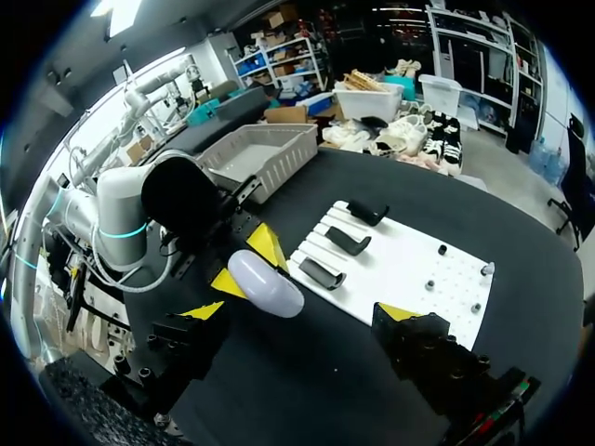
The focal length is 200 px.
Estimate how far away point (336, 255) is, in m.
0.284
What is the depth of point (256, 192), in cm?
38.9
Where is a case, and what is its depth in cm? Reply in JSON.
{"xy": [266, 283], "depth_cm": 11.2}
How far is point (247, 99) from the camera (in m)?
1.101
